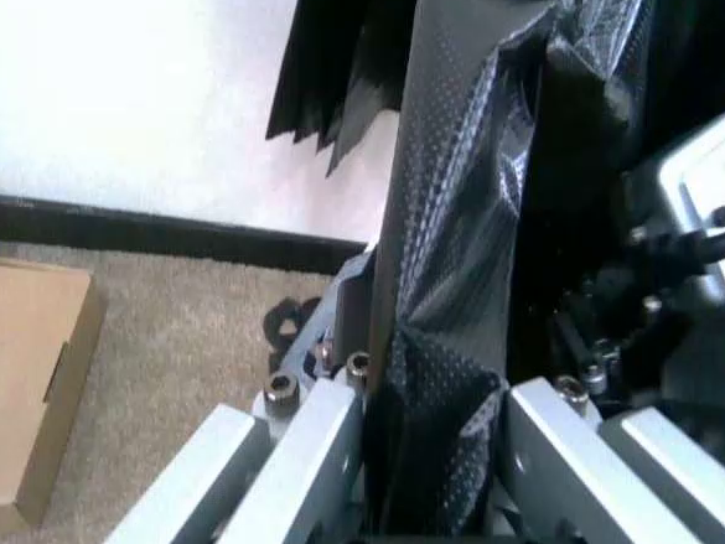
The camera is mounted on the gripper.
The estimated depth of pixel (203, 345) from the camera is 19.4 inches.
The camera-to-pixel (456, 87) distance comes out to 3.3 inches.
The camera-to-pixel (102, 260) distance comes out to 20.1 inches.
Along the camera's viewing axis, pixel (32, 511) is 13.6 inches out.
